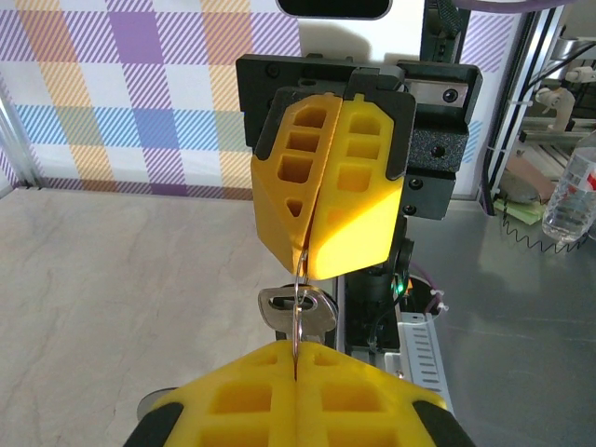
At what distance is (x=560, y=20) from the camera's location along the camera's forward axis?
0.56 m

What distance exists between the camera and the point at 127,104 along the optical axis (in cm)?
75.6

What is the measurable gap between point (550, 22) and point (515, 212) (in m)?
0.32

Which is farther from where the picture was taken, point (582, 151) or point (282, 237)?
point (582, 151)

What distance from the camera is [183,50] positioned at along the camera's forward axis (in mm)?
683

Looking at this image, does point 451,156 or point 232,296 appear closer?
point 451,156

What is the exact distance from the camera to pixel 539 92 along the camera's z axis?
1034 millimetres

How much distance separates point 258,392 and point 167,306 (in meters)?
0.50

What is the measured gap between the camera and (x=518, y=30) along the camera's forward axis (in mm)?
598

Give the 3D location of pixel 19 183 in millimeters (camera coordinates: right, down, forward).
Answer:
(-646, -96, 854)

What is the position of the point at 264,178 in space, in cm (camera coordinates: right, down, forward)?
(-0.9, -1.5, 11.5)

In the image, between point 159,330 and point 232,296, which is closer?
point 159,330

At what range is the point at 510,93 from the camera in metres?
0.64

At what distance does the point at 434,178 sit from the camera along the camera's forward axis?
16.1 cm

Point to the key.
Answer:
(317, 312)

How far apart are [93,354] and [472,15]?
2.495 feet

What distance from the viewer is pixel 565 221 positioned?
0.63 m

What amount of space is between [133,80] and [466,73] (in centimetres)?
73.4
